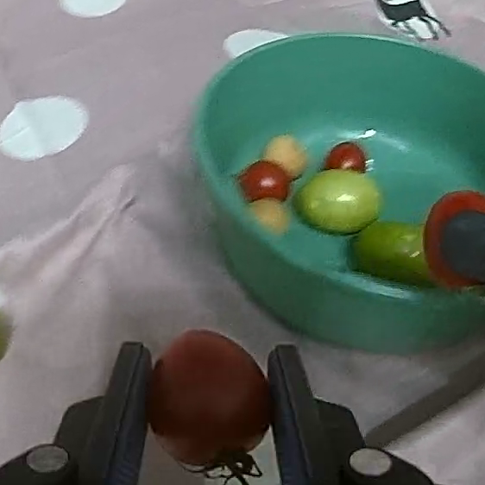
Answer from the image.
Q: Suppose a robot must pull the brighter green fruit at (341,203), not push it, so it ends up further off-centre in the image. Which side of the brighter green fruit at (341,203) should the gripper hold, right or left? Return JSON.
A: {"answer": "right"}
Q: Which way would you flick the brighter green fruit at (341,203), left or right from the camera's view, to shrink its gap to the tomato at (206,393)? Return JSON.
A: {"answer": "left"}
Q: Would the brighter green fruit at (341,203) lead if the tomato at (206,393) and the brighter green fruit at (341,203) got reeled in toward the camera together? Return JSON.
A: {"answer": "no"}
